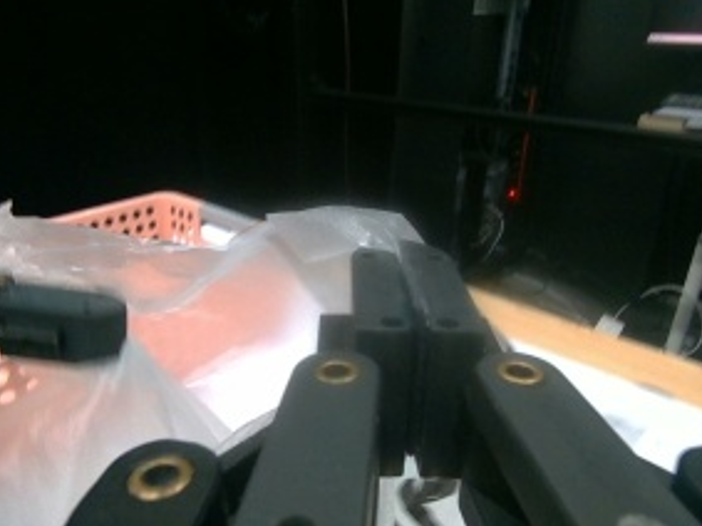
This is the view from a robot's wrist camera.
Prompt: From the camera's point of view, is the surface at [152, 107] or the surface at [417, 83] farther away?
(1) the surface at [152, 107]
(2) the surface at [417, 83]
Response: 2

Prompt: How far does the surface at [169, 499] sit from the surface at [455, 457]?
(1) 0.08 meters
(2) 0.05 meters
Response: 2

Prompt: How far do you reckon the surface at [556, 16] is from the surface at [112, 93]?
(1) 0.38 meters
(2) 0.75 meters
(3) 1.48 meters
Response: 3

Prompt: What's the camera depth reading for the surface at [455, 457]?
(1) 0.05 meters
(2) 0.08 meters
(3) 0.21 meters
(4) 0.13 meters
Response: 2

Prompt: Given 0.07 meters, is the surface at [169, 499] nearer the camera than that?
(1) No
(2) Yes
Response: 2

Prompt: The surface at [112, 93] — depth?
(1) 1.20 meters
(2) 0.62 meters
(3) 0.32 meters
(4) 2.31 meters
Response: 1

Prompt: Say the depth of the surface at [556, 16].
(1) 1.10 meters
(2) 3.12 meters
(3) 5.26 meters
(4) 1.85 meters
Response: 4

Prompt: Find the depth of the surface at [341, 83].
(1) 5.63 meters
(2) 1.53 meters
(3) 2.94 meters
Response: 2

